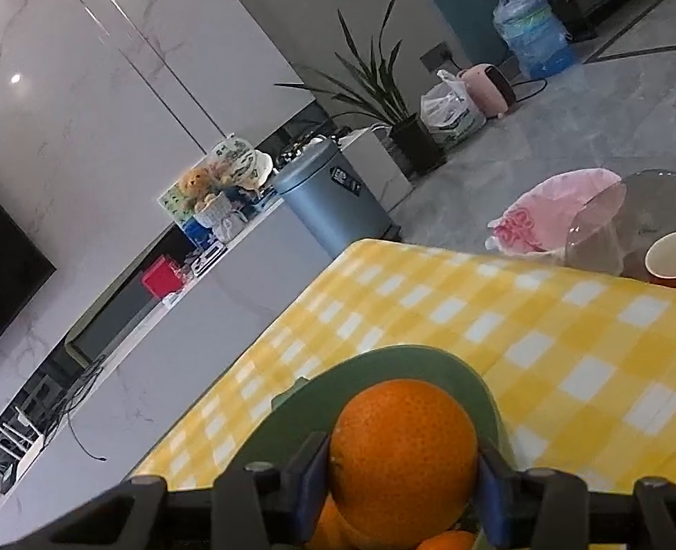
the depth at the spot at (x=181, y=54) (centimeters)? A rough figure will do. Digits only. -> 186
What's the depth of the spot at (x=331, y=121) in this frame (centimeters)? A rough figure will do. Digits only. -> 211
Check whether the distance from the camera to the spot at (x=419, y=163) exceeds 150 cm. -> Yes
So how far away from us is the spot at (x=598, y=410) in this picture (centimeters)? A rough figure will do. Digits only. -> 26
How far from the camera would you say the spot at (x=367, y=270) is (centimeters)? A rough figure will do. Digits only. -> 61
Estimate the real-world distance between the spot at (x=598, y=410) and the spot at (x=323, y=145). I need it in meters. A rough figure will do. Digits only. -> 1.50
